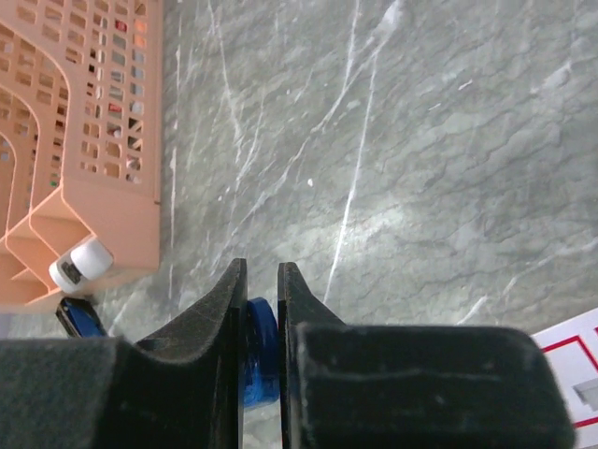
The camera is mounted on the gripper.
Of the spot at pixel (130, 330) and the spot at pixel (429, 73), the one sitting further away is the spot at pixel (130, 330).
Of the two, the spot at pixel (140, 136) and the spot at pixel (589, 156), the one nearest the camera is the spot at pixel (589, 156).
The segment joining the spot at pixel (140, 136) and the spot at pixel (188, 94) has a length of 6.2 centimetres.
Relative to the camera, the spot at pixel (590, 369) sits at a depth of 14.3 centimetres.
In this image, the depth of the spot at pixel (188, 94) is roughly 38.4 centimetres.
